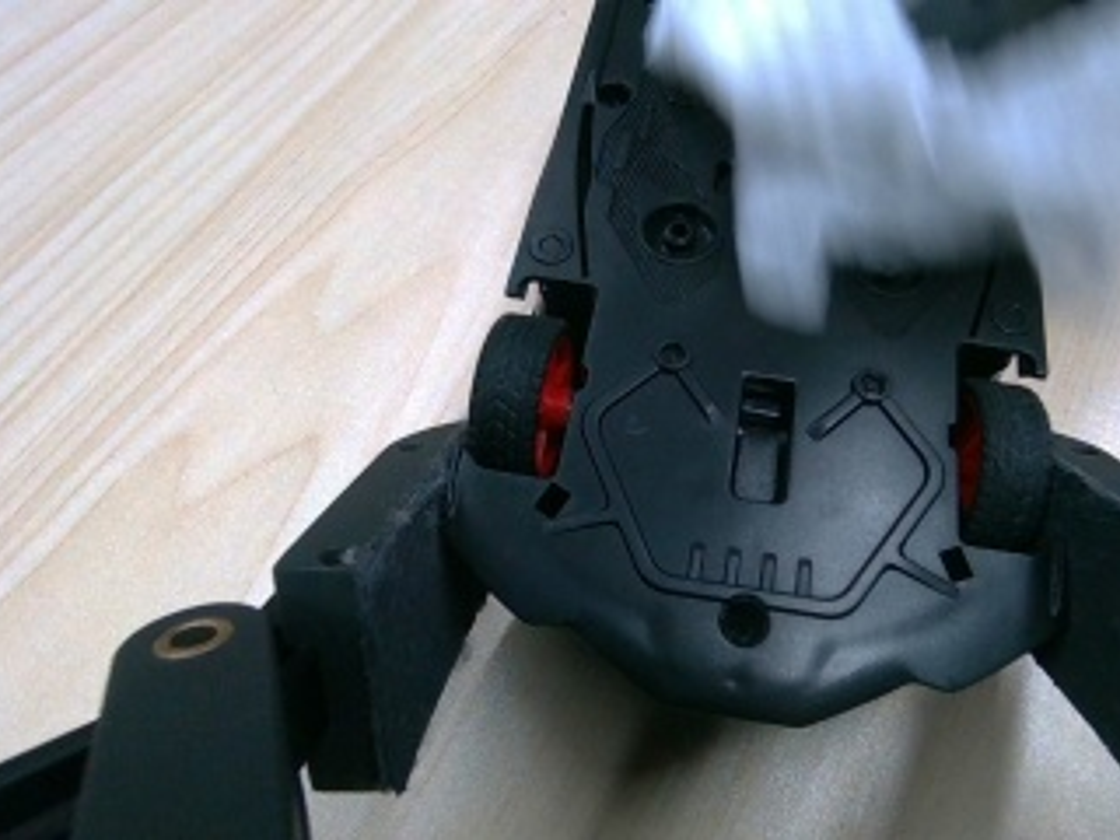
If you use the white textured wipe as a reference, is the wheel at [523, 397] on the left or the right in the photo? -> left
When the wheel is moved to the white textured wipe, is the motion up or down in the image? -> up
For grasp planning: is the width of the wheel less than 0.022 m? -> yes
